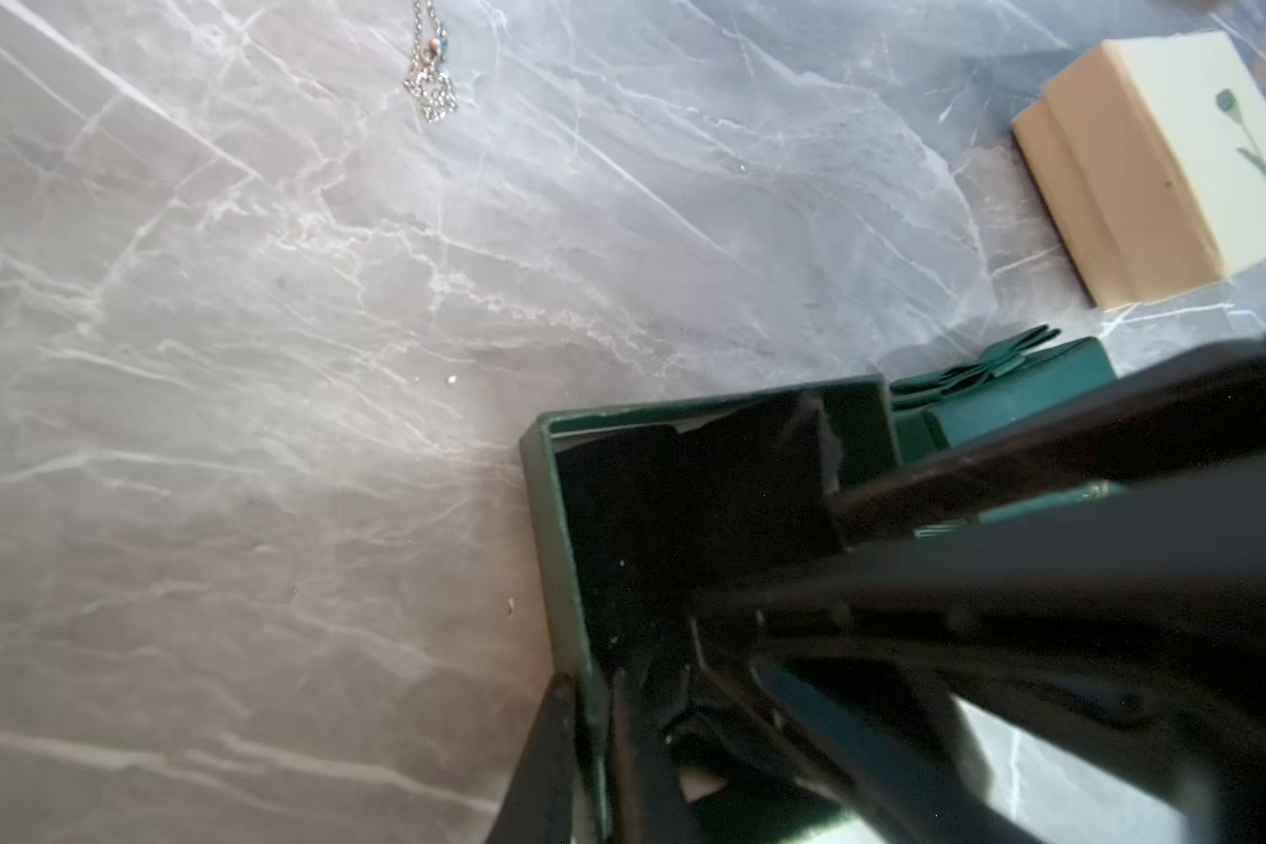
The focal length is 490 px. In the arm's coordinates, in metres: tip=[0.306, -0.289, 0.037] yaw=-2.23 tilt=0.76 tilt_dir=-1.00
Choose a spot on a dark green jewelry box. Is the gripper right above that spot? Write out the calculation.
Dark green jewelry box: at (555, 536)
Going straight down, the gripper lands at: (597, 696)
Offset right in the picture: about -0.008 m
Offset up in the picture: about 0.028 m
Picture right, in the arm's axes = (cos(yaw), sin(yaw)) = (cos(-2.23), sin(-2.23)) = (-0.612, -0.790)
Picture up, in the arm's axes = (-sin(yaw), cos(yaw)) = (0.790, -0.612)
Move = offset right * picture right + offset up * picture up = -0.008 * (-0.612, -0.790) + 0.028 * (0.790, -0.612) = (0.027, -0.011) m
New position = tip + move = (0.306, -0.289) + (0.027, -0.011) = (0.333, -0.300) m
Length of the move = sqrt(0.027^2 + (-0.011)^2) = 0.029 m
Lined up (within 0.02 m)? 0.029 >= 0.02, so no
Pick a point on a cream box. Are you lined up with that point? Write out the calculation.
Cream box: at (1156, 167)
Going straight down, the gripper lands at: (597, 696)
Offset right in the picture: about 0.197 m
Offset up in the picture: about 0.146 m
Picture right, in the arm's axes = (cos(yaw), sin(yaw)) = (cos(-2.23), sin(-2.23)) = (-0.612, -0.790)
Picture up, in the arm's axes = (-sin(yaw), cos(yaw)) = (0.790, -0.612)
Move = offset right * picture right + offset up * picture up = 0.197 * (-0.612, -0.790) + 0.146 * (0.790, -0.612) = (-0.005, -0.245) m
New position = tip + move = (0.306, -0.289) + (-0.005, -0.245) = (0.301, -0.534) m
Length of the move = sqrt((-0.005)^2 + (-0.245)^2) = 0.245 m
Lined up (within 0.02 m)? 0.245 >= 0.02, so no
